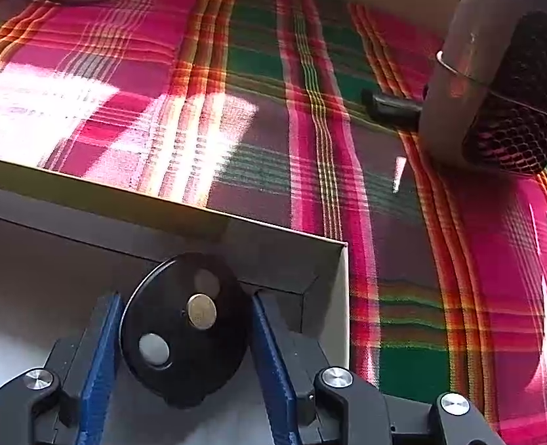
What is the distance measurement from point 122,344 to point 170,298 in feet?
0.06

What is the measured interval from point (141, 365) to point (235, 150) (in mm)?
116

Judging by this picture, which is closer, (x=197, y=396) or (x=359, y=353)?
(x=197, y=396)

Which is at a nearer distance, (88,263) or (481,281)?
(88,263)

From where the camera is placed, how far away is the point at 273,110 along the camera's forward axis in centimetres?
21.6

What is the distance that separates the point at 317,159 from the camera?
203 millimetres

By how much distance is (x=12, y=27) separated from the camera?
0.21 m

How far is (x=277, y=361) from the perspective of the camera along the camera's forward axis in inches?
3.44

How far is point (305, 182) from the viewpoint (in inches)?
7.53

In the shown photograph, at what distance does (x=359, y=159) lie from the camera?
21.4cm

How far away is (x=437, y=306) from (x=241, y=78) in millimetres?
161

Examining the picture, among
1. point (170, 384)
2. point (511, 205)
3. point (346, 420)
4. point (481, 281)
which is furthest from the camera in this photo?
point (511, 205)

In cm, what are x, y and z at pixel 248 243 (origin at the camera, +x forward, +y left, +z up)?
(12.6, 0.8, -0.6)

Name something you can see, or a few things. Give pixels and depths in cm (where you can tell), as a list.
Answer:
- black round disc (185, 329): 10.8 cm
- grey mesh-fronted gadget (513, 89)

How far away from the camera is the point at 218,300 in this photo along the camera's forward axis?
0.12 m

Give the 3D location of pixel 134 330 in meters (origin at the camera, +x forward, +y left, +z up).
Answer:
(0.104, 0.037, -0.030)

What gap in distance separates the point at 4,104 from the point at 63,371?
0.16m

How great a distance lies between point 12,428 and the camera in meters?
0.05
